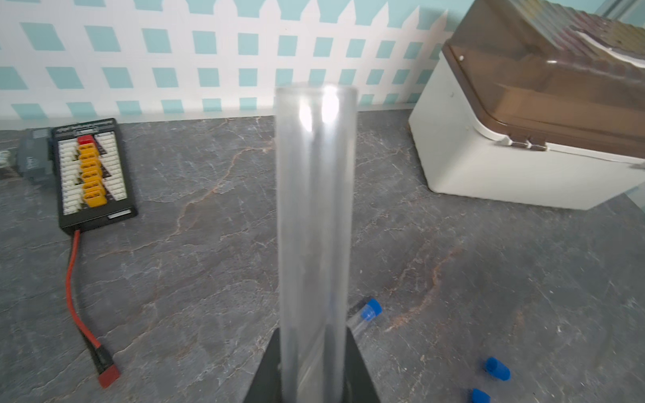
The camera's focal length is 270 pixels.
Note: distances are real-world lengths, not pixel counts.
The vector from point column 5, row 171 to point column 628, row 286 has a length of eighty-four centimetres.
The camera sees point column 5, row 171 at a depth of twenty-eight centimetres.
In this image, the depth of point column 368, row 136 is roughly forty-seven centimetres.
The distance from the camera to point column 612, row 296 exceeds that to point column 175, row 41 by six centimetres.
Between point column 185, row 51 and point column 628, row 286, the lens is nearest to point column 185, row 51.
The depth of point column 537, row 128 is thirty-three centimetres.
